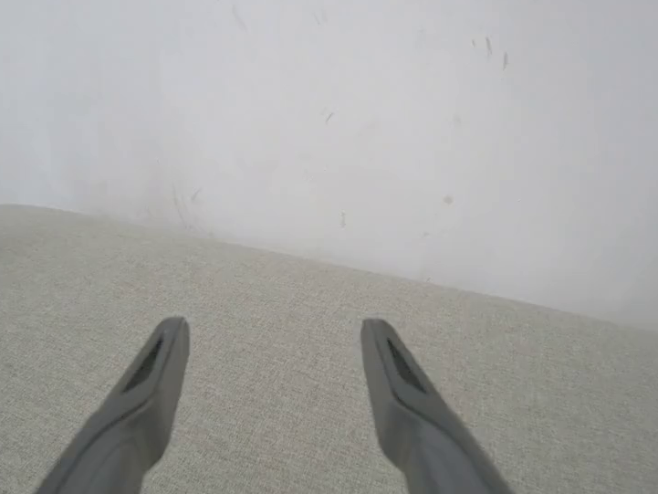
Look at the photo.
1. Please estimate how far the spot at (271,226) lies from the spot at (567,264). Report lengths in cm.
37.4
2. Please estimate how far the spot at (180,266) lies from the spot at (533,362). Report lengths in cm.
31.4
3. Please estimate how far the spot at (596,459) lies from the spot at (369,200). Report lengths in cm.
38.6
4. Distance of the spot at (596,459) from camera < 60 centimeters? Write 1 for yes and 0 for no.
1
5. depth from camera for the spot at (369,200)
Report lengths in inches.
23.2
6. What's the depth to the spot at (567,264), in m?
0.550
